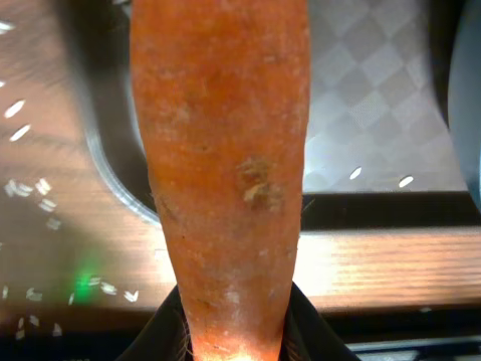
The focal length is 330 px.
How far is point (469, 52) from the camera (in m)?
0.087
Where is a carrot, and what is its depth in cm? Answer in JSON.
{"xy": [220, 58], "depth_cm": 4.5}
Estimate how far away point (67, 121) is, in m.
0.123
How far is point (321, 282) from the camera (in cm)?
19.1
